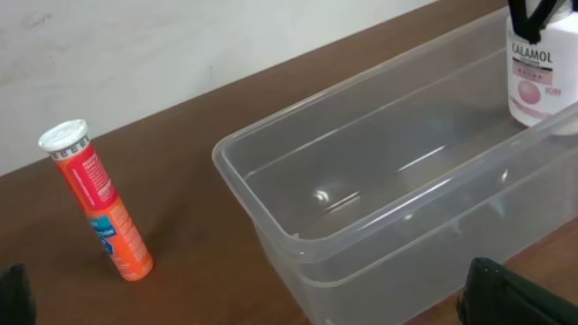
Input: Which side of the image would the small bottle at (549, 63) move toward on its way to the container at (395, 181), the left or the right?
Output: left
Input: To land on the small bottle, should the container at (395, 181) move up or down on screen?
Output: up
